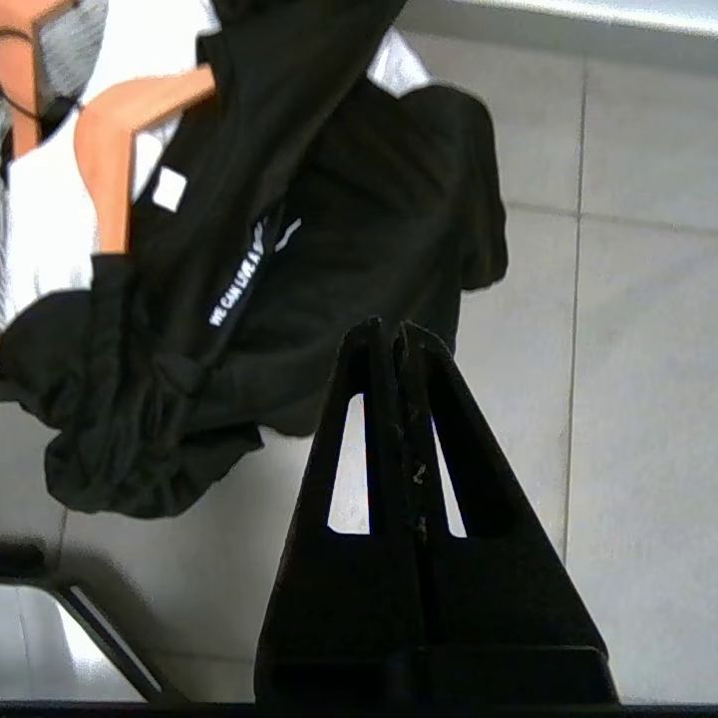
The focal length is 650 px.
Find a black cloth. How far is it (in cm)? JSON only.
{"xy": [331, 230], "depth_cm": 44.0}
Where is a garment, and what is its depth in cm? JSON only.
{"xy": [155, 31], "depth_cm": 48.6}
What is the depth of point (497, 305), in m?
0.830
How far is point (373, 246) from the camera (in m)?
0.424
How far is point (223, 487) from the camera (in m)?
0.761
